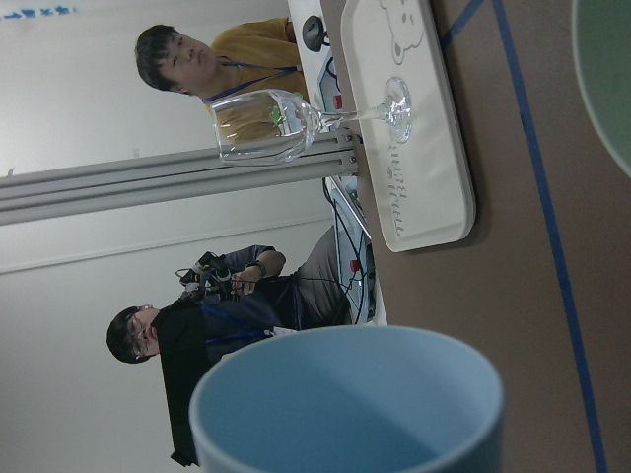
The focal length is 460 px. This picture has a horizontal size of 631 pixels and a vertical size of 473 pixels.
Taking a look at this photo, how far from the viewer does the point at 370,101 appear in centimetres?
57.7

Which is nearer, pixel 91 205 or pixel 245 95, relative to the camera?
pixel 245 95

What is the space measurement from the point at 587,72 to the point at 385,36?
0.356 metres

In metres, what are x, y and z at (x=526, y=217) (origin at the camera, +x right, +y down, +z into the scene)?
(0.145, -0.015, 0.316)

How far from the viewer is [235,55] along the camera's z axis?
5.504ft

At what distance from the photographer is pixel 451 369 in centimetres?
18.2

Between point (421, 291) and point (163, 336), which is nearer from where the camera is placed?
point (421, 291)

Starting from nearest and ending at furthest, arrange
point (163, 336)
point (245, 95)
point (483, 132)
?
point (483, 132) < point (245, 95) < point (163, 336)

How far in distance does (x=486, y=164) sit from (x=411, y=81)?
14.2 centimetres

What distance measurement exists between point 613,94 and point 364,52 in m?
0.431

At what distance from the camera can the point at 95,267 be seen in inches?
95.60

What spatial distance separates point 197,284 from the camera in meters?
1.290

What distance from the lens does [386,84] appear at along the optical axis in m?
0.504

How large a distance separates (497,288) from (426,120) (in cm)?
17.1

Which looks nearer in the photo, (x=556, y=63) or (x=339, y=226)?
(x=556, y=63)

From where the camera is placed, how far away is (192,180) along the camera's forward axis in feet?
2.081

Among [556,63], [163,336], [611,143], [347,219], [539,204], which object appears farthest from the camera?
[163,336]

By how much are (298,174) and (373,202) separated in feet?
0.380

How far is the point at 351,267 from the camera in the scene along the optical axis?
1.060 metres

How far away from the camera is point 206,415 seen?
0.157 m

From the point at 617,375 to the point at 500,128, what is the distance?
0.577ft

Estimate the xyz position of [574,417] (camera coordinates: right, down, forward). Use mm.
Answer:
(171, 118, 302)

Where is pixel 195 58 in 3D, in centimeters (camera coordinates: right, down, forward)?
(-40.8, -61.3, 155.5)
